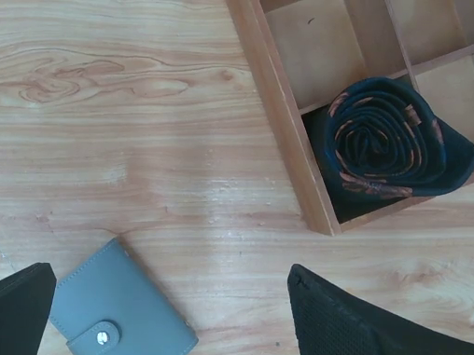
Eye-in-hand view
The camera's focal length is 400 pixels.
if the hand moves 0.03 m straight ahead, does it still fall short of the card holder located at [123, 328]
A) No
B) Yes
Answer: B)
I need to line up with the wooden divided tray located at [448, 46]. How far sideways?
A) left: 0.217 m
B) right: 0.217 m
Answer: B)
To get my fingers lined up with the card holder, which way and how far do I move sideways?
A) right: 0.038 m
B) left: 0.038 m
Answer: B)
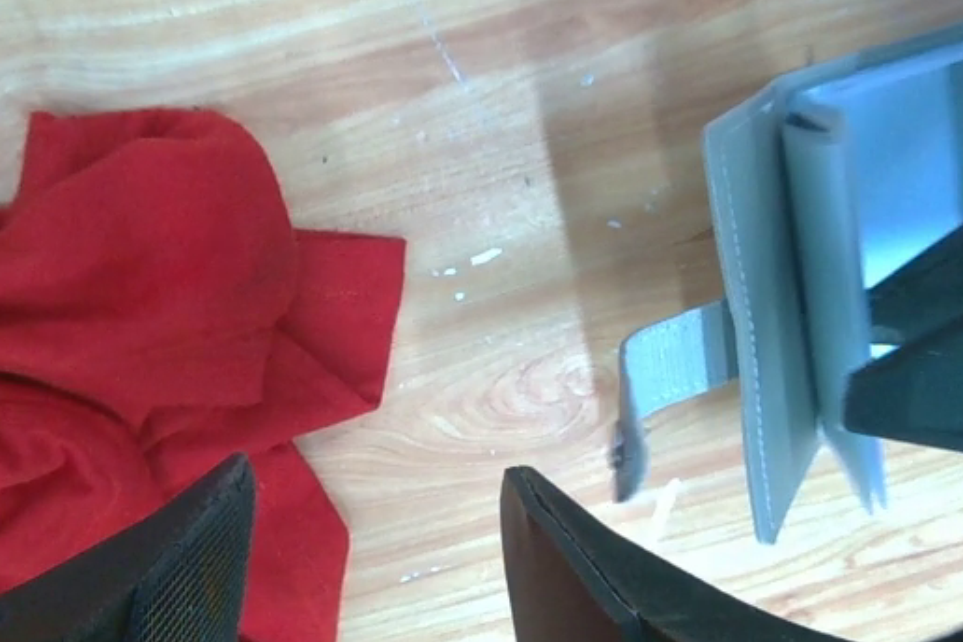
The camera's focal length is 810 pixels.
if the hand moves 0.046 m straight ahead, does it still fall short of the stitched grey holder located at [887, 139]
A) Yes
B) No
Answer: A)
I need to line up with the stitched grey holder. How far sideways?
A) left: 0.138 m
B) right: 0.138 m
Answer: B)
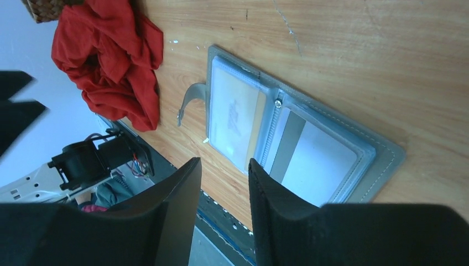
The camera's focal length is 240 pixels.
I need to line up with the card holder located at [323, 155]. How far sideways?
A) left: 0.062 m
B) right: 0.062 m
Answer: B)
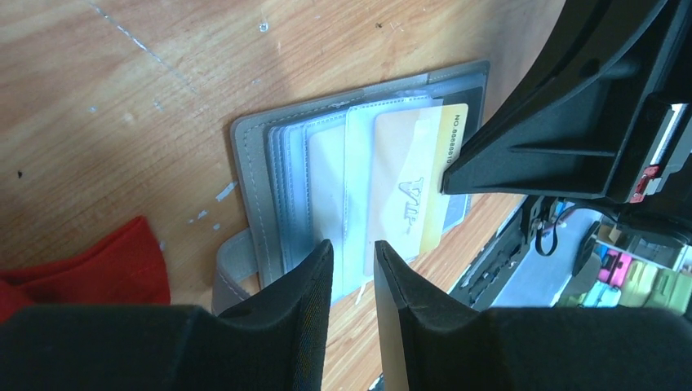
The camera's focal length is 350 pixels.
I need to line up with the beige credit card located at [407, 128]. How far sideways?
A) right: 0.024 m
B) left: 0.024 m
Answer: A)
